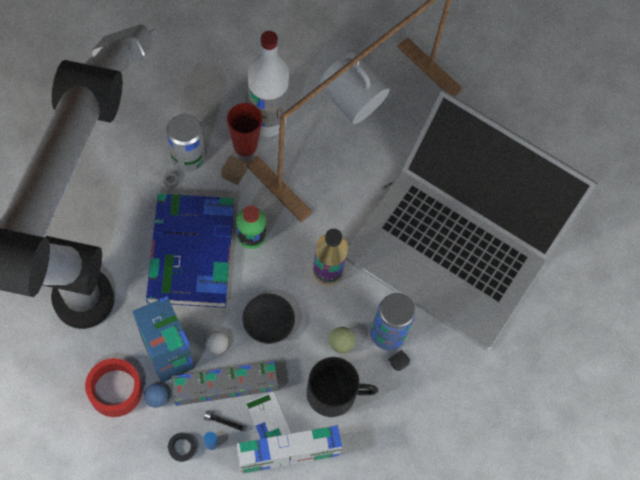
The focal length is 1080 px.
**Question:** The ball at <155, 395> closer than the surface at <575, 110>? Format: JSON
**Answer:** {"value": true}

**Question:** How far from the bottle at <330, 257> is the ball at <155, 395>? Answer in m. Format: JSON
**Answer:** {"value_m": 0.39}

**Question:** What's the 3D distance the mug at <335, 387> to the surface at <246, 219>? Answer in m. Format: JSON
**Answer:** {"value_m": 0.35}

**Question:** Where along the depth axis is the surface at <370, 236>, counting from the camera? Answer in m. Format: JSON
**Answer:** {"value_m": 2.07}

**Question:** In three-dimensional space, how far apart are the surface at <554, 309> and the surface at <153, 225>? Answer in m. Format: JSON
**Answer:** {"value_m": 0.78}

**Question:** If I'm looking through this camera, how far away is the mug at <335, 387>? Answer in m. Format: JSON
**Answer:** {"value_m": 1.97}

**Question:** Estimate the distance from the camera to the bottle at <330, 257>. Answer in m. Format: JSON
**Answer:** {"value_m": 1.92}

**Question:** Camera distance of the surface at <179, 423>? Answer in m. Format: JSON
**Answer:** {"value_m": 1.93}

